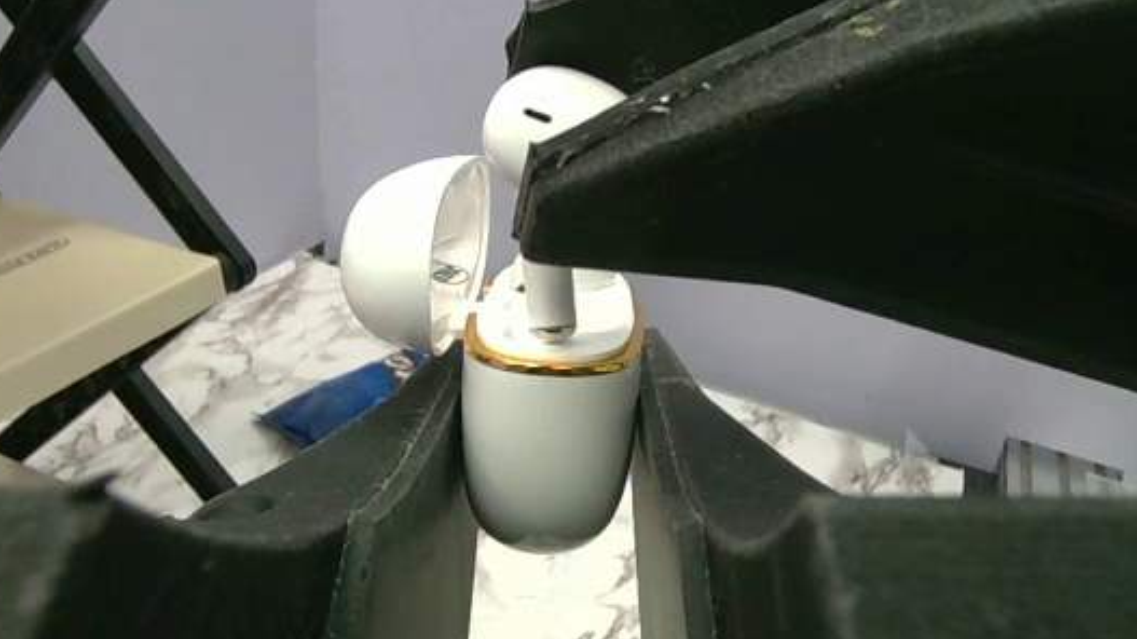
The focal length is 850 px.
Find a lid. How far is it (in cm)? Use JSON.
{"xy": [413, 249], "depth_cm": 9.7}
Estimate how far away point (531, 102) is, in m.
0.090
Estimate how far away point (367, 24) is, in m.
0.855
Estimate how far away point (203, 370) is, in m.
0.732
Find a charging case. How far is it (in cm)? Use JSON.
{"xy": [549, 411], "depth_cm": 10.4}
